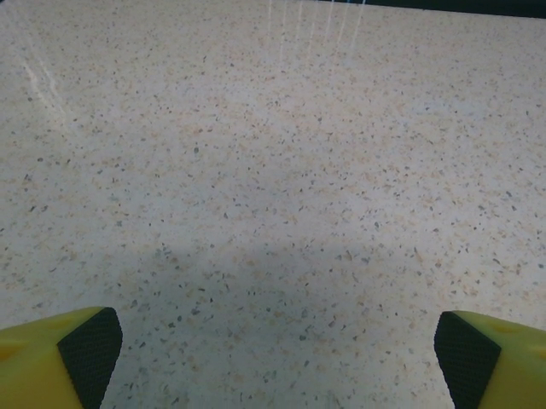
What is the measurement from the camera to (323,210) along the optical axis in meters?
0.203

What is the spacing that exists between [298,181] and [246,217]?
0.140 ft

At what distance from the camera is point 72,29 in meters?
0.311

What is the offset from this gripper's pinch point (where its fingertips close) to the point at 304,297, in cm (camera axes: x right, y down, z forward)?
(1.5, 1.4, 7.7)

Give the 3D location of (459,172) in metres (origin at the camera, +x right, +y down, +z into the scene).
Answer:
(0.129, -0.022, 0.229)

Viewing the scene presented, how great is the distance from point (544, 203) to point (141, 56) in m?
0.330

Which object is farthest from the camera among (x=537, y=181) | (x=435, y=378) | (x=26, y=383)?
(x=537, y=181)

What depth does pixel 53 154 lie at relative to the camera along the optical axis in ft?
0.711

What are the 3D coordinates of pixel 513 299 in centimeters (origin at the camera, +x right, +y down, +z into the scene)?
(12.8, 5.1, 17.5)

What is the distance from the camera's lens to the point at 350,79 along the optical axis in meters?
0.286

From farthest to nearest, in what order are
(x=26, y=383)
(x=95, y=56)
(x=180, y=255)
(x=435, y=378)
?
1. (x=95, y=56)
2. (x=180, y=255)
3. (x=435, y=378)
4. (x=26, y=383)

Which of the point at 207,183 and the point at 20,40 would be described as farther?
the point at 20,40

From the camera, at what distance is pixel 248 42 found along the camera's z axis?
315 mm

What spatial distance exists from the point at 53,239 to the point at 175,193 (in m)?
0.070

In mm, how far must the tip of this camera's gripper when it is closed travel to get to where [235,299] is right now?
78

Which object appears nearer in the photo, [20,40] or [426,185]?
[426,185]

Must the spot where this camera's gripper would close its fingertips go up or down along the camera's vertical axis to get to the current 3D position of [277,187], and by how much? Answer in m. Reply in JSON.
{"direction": "up", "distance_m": 0.044}

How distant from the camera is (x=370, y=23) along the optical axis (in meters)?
0.352

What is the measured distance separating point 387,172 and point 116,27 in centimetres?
28.9

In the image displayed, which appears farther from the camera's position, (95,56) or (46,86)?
(95,56)

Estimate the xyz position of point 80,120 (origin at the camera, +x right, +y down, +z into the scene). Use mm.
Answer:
(-139, -60, 237)

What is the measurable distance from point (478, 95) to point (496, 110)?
2.1 cm

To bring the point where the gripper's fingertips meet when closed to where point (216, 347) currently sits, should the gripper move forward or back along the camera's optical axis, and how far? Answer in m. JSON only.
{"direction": "forward", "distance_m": 0.060}

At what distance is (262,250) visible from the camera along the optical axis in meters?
0.184

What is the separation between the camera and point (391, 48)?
323 millimetres

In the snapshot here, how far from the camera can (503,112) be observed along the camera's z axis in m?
0.273

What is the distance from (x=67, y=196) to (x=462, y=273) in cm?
23.3
